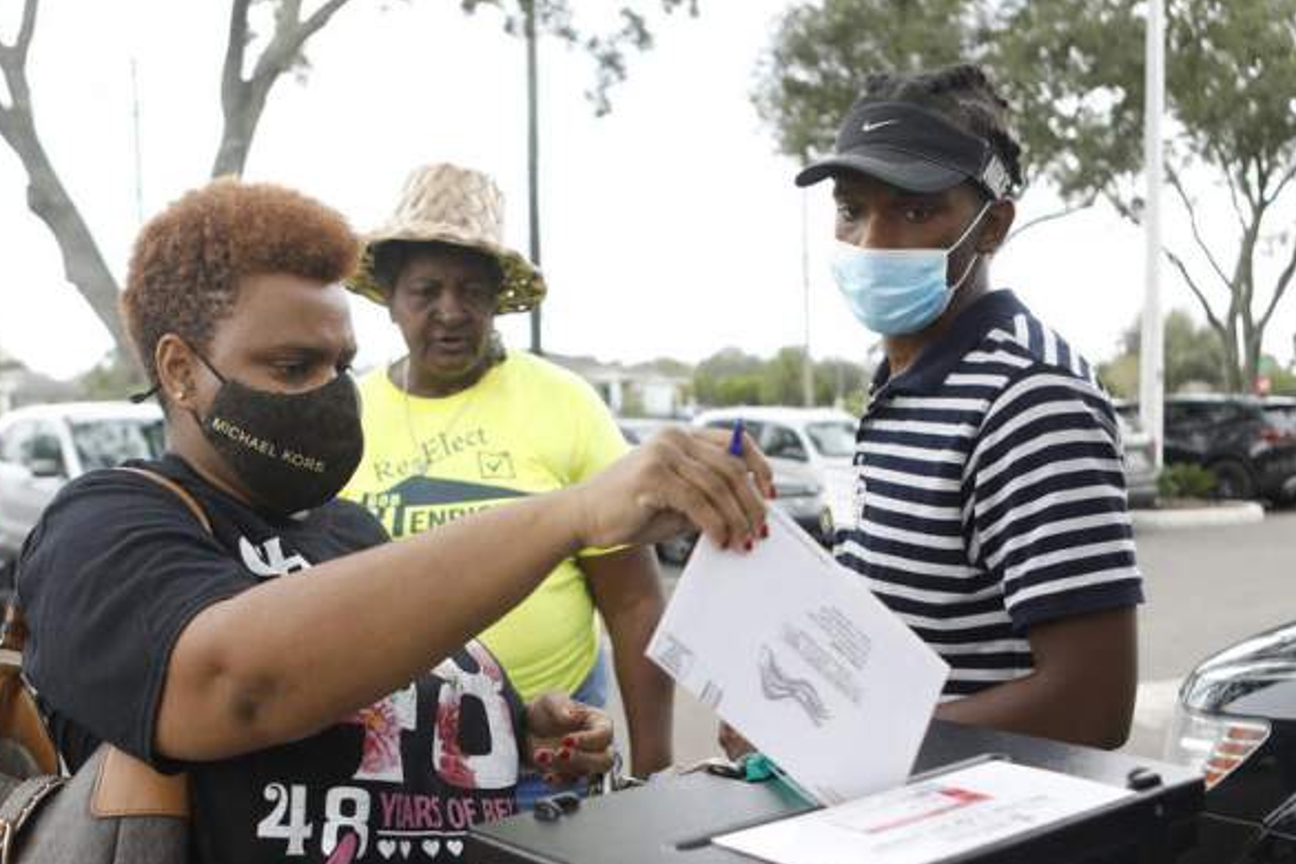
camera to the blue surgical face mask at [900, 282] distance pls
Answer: About 1.971 metres
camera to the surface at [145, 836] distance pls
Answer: About 1.346 metres
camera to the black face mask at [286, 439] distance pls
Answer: About 1.515 metres
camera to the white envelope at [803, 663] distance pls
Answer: About 1.213 metres
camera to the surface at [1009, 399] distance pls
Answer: About 1.802 metres
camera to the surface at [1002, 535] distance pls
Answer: About 1.780 metres
